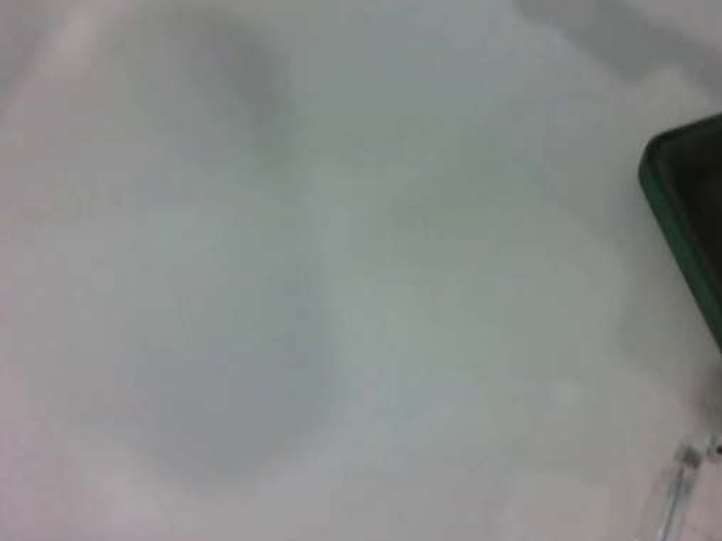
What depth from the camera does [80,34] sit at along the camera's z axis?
332 millimetres

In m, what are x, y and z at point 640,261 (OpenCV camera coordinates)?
(0.090, -0.003, 0.275)

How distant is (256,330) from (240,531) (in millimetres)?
63

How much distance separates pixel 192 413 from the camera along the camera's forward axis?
0.275 m

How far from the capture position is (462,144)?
0.973ft

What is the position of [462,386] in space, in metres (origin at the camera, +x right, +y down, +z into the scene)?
(0.032, 0.037, 0.268)

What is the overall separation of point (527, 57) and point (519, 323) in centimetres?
9.9

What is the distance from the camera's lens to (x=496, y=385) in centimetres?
26.7

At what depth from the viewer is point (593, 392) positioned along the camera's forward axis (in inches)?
10.38

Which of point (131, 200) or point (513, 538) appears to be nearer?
point (513, 538)

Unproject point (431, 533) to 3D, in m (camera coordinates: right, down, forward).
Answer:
(0.021, 0.078, 0.254)

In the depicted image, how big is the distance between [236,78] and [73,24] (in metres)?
0.070

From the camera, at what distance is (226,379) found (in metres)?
0.277

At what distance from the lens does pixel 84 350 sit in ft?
0.938

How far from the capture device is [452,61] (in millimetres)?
309

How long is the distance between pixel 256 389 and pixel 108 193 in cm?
9.0

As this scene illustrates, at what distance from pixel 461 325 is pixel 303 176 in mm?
77

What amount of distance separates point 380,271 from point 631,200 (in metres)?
0.086

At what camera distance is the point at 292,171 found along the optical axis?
300 millimetres

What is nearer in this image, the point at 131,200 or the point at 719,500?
the point at 719,500
